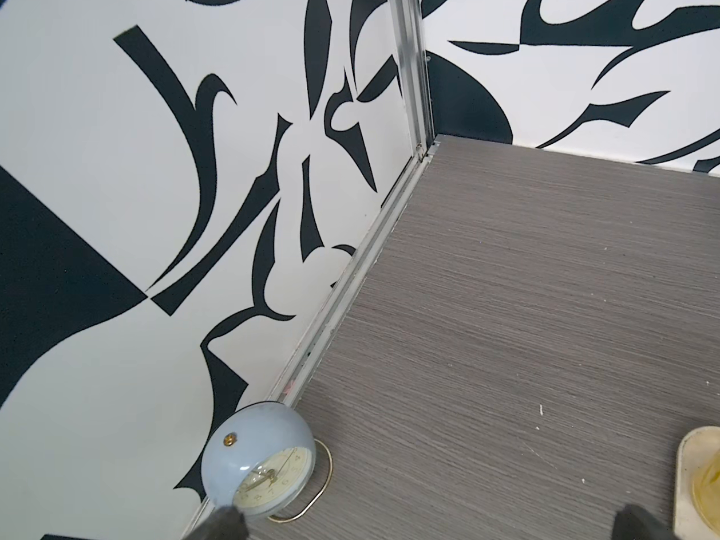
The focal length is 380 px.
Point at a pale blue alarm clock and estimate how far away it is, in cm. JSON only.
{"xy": [260, 448], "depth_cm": 29.6}
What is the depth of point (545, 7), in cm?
46.0
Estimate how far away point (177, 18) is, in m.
0.27
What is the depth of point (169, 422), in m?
0.35
